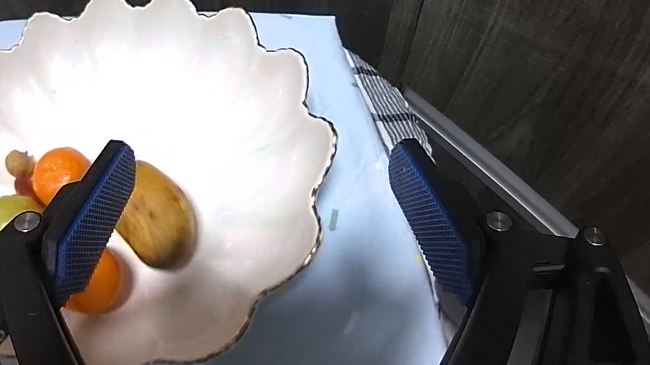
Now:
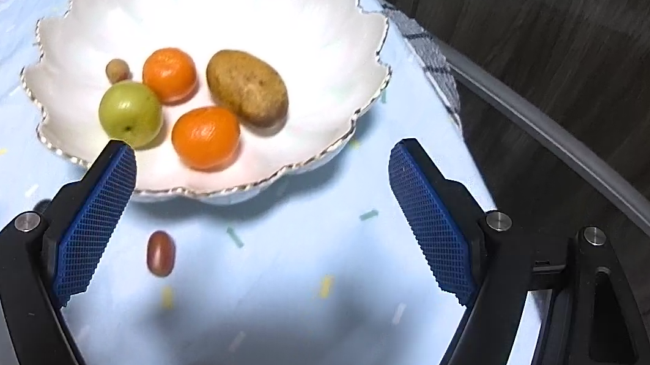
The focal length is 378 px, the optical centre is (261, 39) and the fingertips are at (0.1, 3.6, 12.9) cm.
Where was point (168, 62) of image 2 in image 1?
[56, 172]
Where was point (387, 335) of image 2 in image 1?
out of view
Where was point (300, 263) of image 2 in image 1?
out of view
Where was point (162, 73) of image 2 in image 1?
[48, 185]
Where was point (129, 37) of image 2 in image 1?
[40, 118]
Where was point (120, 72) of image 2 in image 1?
[19, 167]
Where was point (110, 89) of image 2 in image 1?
out of view
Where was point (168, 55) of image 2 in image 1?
[57, 163]
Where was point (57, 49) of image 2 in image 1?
out of view
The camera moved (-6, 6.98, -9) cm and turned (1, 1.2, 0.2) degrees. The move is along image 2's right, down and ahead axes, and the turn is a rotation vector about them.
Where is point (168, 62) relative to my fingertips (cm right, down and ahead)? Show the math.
In image 1: (56, 172)
Lens distortion: too large to triangulate
Estimated depth ≈ 28.7 cm
Right of the camera = (x − centre x) × depth / focal length = (168 − 261) × 28.7 / 378 = -7.1 cm
Down from the camera = (y − centre y) × depth / focal length = (62 − 39) × 28.7 / 378 = 1.7 cm
From the fingertips = (right, down, depth) − fingertips = (-7.1, 1.7, 28.7) − (0.1, 3.6, 12.9) = (-7.2, -1.9, 15.8) cm
Between the fingers? no
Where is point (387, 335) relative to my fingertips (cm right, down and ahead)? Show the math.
In image 1: out of view, so can't triangulate
Estimated depth ≈ 16.1 cm
Right of the camera ≈ 7.4 cm
Down from the camera ≈ 17.3 cm
From the fingertips = (right, down, depth) − fingertips = (7.4, 17.3, 16.1) − (0.1, 3.6, 12.9) = (7.3, 13.7, 3.2) cm
Between the fingers? no
